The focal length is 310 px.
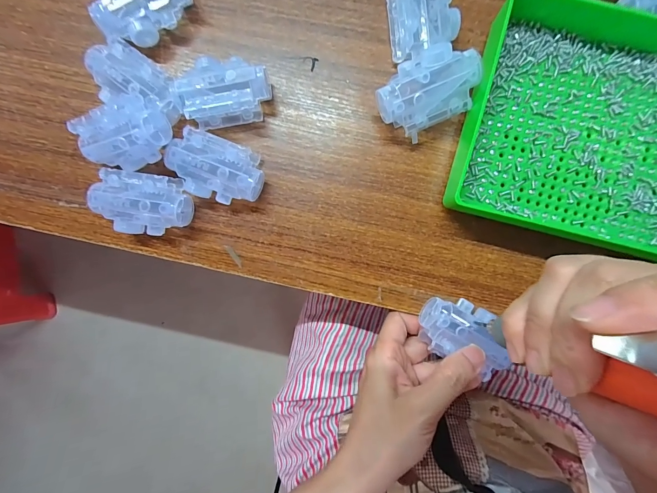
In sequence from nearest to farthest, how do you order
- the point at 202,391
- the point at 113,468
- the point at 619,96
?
1. the point at 619,96
2. the point at 202,391
3. the point at 113,468

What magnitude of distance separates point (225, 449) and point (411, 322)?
913mm

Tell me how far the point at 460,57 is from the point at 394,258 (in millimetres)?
146

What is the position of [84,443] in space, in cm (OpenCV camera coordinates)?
(-80.9, 65.2, 104.1)

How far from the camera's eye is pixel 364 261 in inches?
9.87

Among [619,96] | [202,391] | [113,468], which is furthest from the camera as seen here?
[113,468]

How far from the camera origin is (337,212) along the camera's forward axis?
0.250 meters

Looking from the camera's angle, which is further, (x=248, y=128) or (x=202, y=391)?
(x=202, y=391)

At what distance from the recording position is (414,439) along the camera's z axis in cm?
20.0

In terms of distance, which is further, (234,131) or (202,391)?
(202,391)

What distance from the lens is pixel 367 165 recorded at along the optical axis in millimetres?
249

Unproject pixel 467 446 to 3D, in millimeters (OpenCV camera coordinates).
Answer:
(136, 196, 307)

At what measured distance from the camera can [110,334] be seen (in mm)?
1065

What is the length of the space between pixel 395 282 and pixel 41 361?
1.301 meters

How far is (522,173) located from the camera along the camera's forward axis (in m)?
0.231

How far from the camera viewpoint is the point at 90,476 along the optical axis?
102.9 cm

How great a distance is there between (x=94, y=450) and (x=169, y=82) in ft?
4.345

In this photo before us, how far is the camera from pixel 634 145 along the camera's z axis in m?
0.226

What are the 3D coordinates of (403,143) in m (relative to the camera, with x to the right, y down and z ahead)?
(0.059, -0.081, 0.247)

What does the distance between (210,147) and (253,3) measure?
124 mm

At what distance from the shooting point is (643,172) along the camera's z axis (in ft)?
0.744

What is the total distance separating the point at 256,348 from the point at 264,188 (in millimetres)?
788

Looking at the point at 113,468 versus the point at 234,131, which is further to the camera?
the point at 113,468
